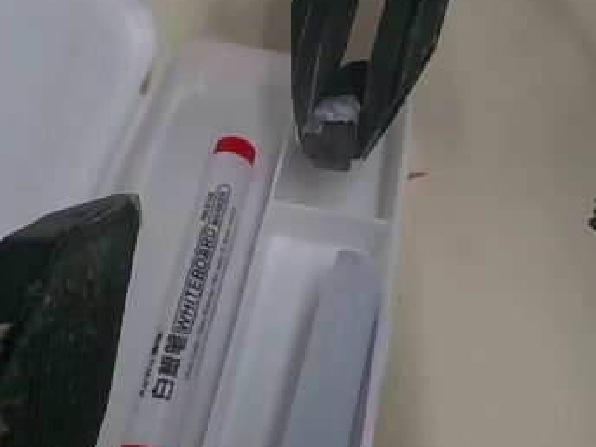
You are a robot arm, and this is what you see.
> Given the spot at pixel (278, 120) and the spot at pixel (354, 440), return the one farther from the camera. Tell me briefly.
I'd go with the spot at pixel (278, 120).
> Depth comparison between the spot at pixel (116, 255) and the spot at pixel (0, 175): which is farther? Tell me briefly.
The spot at pixel (0, 175) is deeper.
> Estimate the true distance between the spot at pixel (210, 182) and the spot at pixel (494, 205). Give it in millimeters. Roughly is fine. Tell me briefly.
Close to 93mm.
